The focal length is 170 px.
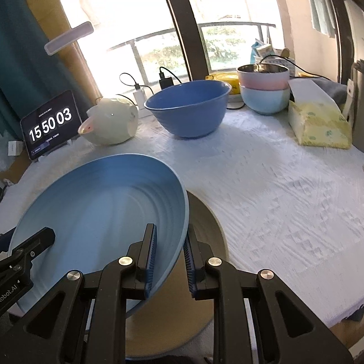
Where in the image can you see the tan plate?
(204, 238)

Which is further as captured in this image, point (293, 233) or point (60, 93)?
point (60, 93)

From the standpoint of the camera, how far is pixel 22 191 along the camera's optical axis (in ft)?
1.135

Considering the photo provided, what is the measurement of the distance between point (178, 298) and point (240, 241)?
0.085 metres

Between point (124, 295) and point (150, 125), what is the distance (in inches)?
15.77

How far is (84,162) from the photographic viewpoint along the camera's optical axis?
356 mm

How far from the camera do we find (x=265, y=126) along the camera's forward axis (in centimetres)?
29.7

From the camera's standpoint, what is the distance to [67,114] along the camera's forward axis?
44.6 cm

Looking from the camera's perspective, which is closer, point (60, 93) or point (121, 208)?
point (121, 208)

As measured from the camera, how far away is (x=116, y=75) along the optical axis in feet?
5.402

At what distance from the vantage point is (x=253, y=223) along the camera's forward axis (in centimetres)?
17.6

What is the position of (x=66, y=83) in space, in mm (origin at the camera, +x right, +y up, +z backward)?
(-372, 328, -401)

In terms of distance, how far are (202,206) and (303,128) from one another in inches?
8.42

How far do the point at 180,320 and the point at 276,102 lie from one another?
14.71 inches

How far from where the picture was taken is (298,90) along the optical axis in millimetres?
223

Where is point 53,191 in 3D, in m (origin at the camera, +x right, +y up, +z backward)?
(-0.156, -0.012, -0.168)

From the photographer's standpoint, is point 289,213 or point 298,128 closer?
point 289,213

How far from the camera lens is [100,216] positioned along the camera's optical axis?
159 millimetres
